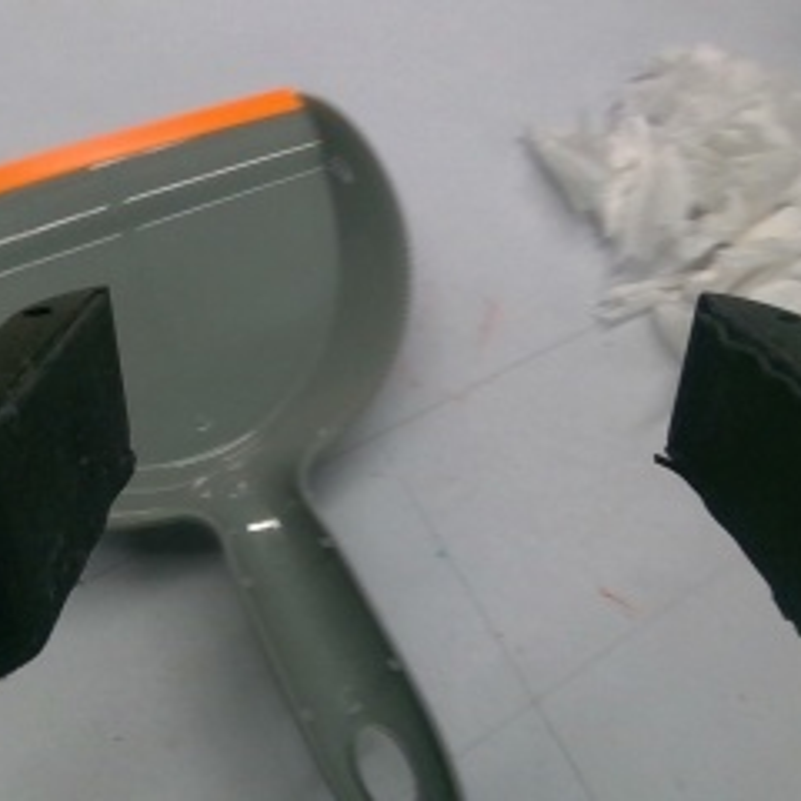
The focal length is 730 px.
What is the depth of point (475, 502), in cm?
22.9
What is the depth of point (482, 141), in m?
0.287
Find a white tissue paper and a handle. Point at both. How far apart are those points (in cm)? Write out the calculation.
White tissue paper: pixel (702, 175), depth ≈ 26.5 cm
Handle: pixel (375, 742), depth ≈ 19.8 cm
Difference across the image ≈ 21.5 cm
Depth difference = 26.5 - 19.8 = 6.7 cm
Distance = √(difference across the image² + depth difference²) = √(21.5² + 6.7²) = 22.5 cm
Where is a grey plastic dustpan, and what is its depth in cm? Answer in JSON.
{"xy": [221, 211], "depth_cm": 25.5}
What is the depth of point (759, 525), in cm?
8.8
